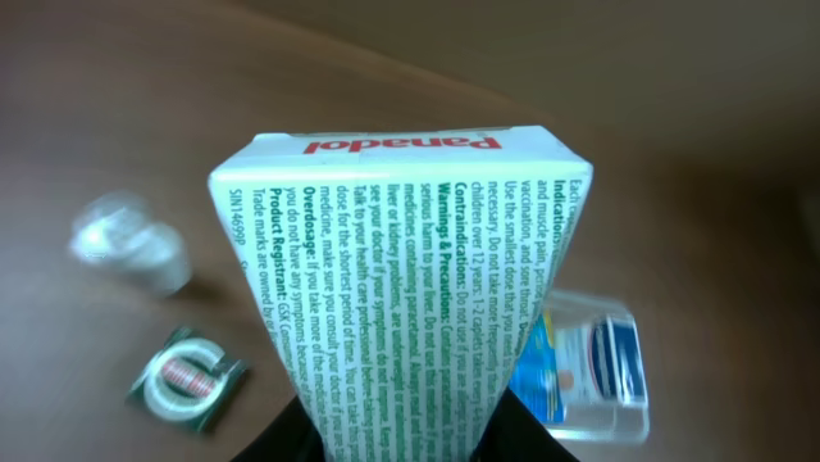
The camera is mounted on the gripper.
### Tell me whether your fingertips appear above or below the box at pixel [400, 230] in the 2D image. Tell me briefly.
The fingertips appear below the box at pixel [400, 230] in the 2D image.

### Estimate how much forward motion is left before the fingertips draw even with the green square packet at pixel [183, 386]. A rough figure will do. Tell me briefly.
I'd say 7 inches.

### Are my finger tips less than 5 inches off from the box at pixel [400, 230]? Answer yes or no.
Yes.

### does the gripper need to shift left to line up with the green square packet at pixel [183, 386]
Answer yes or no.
Yes.

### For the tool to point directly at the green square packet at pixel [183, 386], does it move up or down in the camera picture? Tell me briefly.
Needs to go down.

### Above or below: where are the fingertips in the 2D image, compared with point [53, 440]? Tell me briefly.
In the 2D image, the fingertips are above point [53, 440].

